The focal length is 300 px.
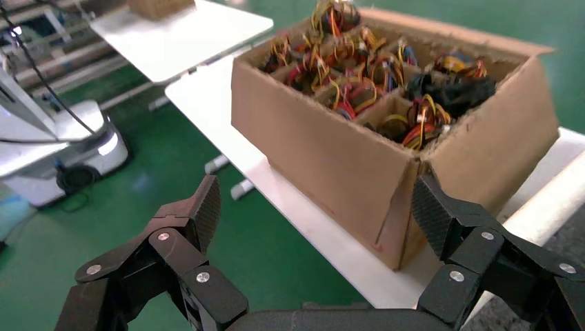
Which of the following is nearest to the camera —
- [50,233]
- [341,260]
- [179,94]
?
[341,260]

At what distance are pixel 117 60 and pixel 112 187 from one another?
0.83 m

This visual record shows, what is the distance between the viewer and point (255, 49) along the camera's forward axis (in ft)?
1.83

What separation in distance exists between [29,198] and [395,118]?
183.5 centimetres

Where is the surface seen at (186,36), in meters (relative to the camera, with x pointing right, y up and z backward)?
(-0.482, 0.590, -1.330)

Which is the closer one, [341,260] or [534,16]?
[341,260]

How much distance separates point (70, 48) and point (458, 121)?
2220 millimetres

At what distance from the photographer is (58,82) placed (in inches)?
67.60

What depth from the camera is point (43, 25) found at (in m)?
2.08

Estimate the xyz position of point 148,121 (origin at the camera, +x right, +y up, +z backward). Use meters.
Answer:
(-0.979, 0.315, -2.004)

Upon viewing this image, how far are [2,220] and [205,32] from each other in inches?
56.76

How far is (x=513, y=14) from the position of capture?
91.41 inches

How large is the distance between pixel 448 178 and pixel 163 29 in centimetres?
153.5

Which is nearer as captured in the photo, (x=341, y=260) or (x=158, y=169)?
(x=341, y=260)

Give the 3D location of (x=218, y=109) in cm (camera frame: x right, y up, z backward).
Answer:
(-23.2, 18.0, -91.0)

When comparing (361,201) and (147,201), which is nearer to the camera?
(361,201)

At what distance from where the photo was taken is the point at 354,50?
0.47m

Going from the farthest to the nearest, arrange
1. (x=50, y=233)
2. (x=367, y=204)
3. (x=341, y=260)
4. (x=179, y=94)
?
(x=50, y=233) → (x=179, y=94) → (x=341, y=260) → (x=367, y=204)

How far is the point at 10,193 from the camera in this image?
5.542 ft

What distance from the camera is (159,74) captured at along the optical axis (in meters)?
1.12

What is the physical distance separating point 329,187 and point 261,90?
0.20m

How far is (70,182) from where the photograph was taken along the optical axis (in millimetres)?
1553

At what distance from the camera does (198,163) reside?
1.66 m
